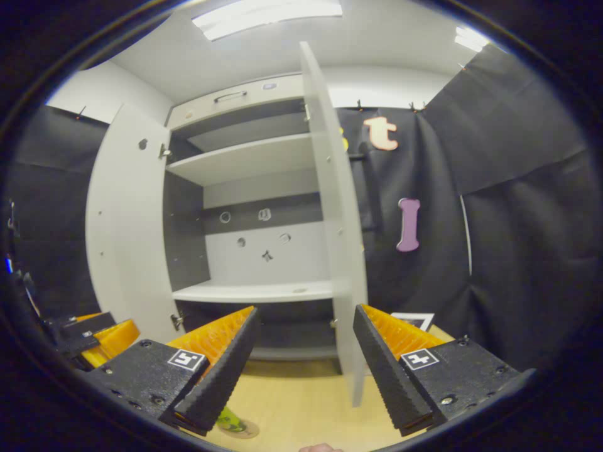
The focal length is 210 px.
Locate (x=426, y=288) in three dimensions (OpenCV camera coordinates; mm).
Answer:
(664, 371, 868)

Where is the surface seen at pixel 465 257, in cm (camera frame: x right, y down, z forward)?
(88.8, 18.4, 81.4)

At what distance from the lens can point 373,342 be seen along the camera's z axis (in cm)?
9.2

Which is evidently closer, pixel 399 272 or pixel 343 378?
pixel 343 378

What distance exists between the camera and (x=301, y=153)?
588 mm

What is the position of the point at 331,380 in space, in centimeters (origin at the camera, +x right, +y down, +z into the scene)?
(8.9, 52.2, 42.8)

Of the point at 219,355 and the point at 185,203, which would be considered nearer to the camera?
the point at 219,355

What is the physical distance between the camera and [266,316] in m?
0.753

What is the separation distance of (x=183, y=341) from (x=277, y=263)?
647mm

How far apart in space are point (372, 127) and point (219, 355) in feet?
3.990

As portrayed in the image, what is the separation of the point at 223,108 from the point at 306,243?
59.2 centimetres

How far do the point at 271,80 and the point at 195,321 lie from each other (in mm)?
953

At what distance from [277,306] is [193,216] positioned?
0.515m

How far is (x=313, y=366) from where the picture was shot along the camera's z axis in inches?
20.33

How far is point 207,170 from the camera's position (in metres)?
0.596

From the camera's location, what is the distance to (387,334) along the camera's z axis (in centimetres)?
9.6

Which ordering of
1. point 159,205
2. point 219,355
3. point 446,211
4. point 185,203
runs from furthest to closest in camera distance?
1. point 446,211
2. point 185,203
3. point 159,205
4. point 219,355

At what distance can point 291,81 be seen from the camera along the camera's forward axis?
0.481m

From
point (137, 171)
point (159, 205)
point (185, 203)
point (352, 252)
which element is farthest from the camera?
point (185, 203)

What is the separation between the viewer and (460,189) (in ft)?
2.653

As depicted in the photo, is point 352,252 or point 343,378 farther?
point 343,378

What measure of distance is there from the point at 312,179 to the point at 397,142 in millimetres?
623

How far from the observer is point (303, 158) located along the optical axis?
2.066ft
